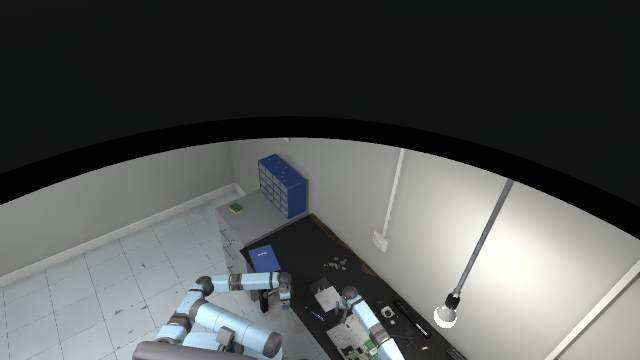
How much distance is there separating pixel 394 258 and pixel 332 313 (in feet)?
1.550

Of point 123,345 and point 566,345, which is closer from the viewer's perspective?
point 566,345

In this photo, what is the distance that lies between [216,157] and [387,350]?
8.594 feet

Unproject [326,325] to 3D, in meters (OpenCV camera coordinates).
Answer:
(0.036, 0.801, 1.968)

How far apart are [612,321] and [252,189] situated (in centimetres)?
290.5

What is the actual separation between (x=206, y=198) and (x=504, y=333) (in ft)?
9.817

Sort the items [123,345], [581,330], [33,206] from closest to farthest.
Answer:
[581,330] < [123,345] < [33,206]

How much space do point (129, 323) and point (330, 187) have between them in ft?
6.138

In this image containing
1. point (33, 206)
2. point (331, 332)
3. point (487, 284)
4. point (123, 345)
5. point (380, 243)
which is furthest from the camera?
point (33, 206)

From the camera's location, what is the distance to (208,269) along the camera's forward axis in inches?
122.78

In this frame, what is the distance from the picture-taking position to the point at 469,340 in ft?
5.961

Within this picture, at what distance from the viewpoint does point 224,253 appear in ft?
9.846

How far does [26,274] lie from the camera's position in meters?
2.981

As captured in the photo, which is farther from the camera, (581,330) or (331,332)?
(331,332)

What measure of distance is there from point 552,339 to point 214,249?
2.662 meters

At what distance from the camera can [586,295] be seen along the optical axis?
124.6 centimetres

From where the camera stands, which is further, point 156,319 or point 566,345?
point 156,319

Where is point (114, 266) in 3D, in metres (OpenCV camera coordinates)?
(-1.784, 0.751, 3.105)

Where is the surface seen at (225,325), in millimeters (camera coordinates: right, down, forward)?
(-343, 528, 1299)

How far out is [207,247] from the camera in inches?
130.18

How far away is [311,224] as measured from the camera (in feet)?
8.381

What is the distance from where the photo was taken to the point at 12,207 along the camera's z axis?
8.732ft

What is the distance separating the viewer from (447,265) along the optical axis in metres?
1.743
